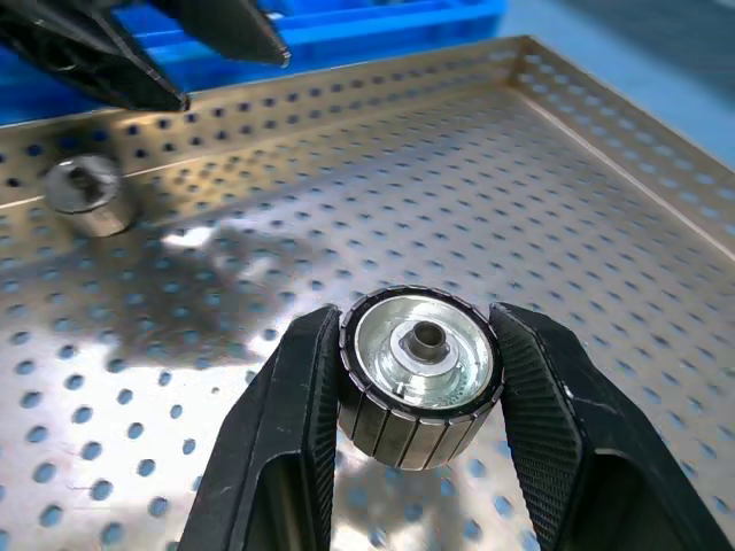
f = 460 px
Checking: how far is the surface at 238,41 from the roller at 419,372? No need to be exact.
=> The surface at 238,41 and the roller at 419,372 sit about 17 cm from each other.
From this vantage point, how far off is the roller at 419,372? No need to be exact.
=> Seen from the camera, the roller at 419,372 lies at a depth of 8 cm.
The surface at 238,41 or the surface at 474,371: which one is farther away from the camera?
=> Checking the surface at 238,41 against the surface at 474,371, the farther from the camera turns out to be the surface at 238,41.
What's the range from the camera to the surface at 279,419? No need to be exact.
=> The surface at 279,419 lies at roughly 6 cm from the camera.
How much distance separates the camera from the surface at 512,426? No need to be exact.
=> The distance between the camera and the surface at 512,426 comes out to 8 cm.
please estimate depth for the surface at 453,224
No need to be exact.
=> The image puts the surface at 453,224 at a depth of 26 cm.
How far is the surface at 453,224 from the surface at 481,395? No need to be exact.
=> Measured in 3D, the distance from the surface at 453,224 to the surface at 481,395 is 18 cm.
From the camera, how far is the surface at 227,94? No need to be exact.
=> The surface at 227,94 has a depth from the camera of 24 cm.
